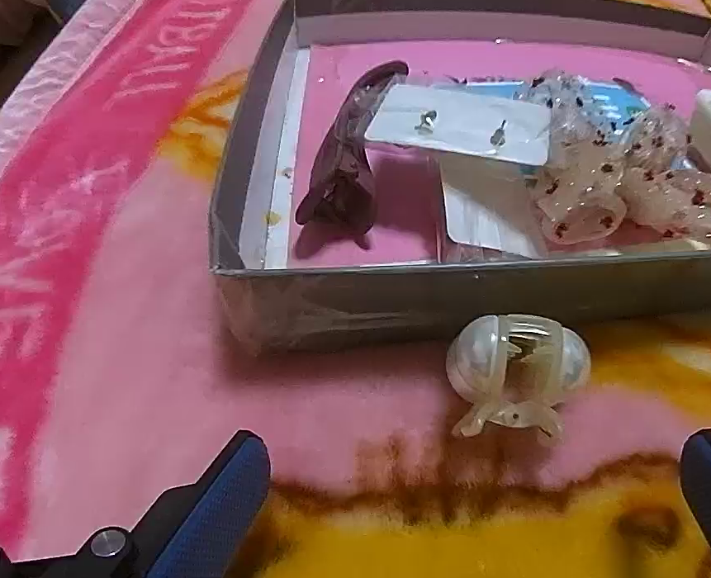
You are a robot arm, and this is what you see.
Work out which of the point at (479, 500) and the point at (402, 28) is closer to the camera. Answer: point at (479, 500)
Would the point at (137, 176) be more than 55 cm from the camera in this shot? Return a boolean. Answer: False
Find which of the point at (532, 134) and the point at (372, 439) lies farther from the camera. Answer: point at (532, 134)
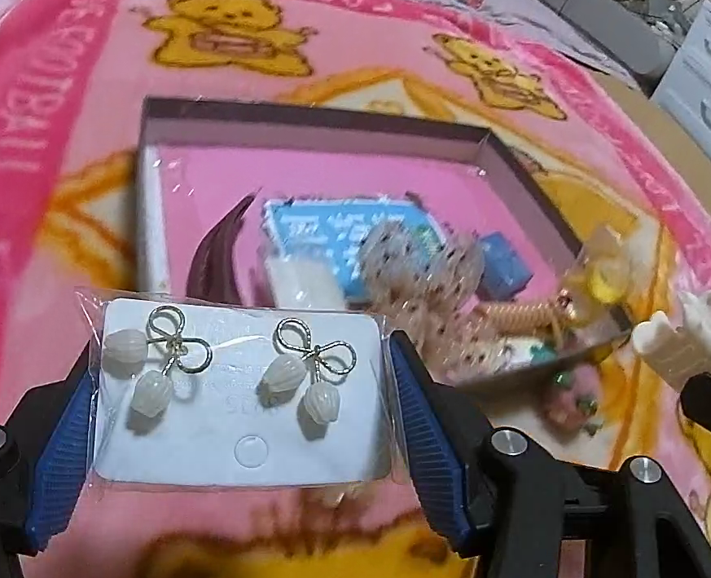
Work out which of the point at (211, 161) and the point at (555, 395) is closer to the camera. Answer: point at (555, 395)
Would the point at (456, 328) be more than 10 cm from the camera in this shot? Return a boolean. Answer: True
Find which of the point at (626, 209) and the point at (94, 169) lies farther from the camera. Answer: point at (626, 209)
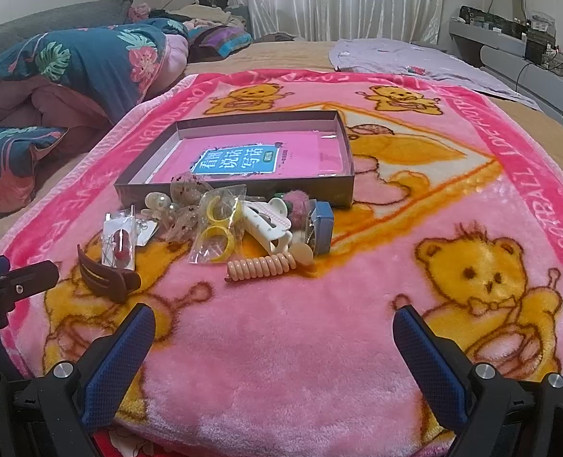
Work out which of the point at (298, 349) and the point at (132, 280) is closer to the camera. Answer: point at (298, 349)
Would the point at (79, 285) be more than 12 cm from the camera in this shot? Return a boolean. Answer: True
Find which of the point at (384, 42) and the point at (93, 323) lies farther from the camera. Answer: point at (384, 42)
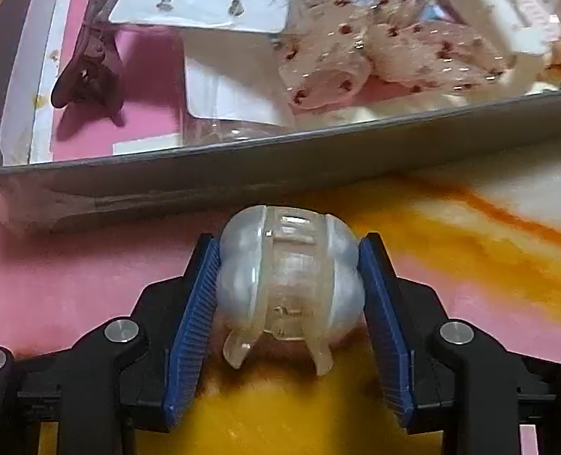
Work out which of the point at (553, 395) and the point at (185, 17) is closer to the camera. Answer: point at (553, 395)
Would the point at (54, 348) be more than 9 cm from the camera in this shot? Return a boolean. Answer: True
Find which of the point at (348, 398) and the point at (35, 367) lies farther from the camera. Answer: point at (348, 398)
